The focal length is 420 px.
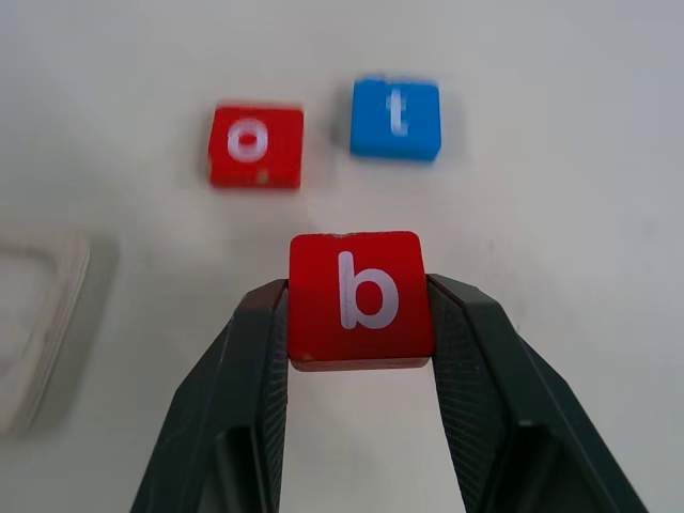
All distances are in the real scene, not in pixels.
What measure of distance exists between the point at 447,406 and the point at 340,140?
115mm

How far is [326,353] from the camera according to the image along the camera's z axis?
0.091 meters

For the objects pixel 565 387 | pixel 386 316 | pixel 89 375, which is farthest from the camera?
pixel 89 375

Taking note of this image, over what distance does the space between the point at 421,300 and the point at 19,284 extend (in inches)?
5.38

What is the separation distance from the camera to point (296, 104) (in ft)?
0.569

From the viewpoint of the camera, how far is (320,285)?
0.098 m

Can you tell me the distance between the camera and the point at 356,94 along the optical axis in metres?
0.166

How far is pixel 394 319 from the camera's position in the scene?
3.70 inches

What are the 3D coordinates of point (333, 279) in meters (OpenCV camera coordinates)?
(-0.001, 0.005, 0.099)

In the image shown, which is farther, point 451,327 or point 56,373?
point 56,373

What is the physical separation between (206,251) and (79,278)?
0.044 m

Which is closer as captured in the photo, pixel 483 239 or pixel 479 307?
pixel 479 307

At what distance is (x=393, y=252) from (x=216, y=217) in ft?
0.259

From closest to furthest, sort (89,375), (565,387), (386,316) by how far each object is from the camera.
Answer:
(565,387) < (386,316) < (89,375)

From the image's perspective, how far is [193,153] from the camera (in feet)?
0.540

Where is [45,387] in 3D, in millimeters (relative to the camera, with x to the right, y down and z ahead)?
(-93, 42, 133)

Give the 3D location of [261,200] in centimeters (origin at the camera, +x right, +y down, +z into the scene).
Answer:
(-2.8, -2.1, 15.7)

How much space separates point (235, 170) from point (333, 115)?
4.8cm

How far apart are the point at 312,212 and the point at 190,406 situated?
0.338 feet

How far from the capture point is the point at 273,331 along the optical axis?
7.5 centimetres

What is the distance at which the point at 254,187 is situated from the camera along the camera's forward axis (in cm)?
15.8

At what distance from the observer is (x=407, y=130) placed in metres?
0.160

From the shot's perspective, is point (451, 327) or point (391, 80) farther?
point (391, 80)
